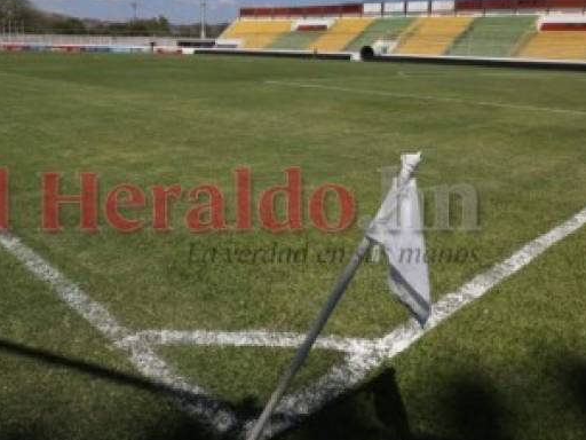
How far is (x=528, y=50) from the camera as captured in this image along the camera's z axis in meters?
38.6

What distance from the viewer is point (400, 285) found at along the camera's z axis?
6.24 feet

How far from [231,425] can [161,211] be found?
2881 millimetres

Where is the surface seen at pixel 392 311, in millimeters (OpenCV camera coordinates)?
(561, 506, 3278)

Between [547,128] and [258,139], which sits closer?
[258,139]

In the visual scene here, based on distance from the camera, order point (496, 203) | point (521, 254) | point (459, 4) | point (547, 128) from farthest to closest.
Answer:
point (459, 4)
point (547, 128)
point (496, 203)
point (521, 254)

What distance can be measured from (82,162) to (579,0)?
44655 millimetres

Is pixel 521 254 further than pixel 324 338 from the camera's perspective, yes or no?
Yes

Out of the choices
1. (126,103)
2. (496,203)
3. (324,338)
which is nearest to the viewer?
(324,338)

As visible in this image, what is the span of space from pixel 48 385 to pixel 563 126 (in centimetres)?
1002

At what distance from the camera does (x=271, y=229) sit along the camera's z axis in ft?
14.9

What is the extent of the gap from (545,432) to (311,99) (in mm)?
12114

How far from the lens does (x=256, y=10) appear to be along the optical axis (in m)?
63.9

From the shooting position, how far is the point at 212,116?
415 inches

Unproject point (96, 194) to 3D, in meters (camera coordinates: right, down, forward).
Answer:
(-1.90, -0.26, 5.31)

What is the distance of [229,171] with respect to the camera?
6349 mm

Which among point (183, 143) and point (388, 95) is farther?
point (388, 95)

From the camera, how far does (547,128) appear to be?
32.3 ft

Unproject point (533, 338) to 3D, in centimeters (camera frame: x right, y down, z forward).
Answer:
(124, 60, 301)

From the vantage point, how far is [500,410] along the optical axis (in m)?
2.45

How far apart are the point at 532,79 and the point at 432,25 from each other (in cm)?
2805

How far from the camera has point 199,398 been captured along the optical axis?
244 cm

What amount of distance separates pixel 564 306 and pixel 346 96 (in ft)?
38.3
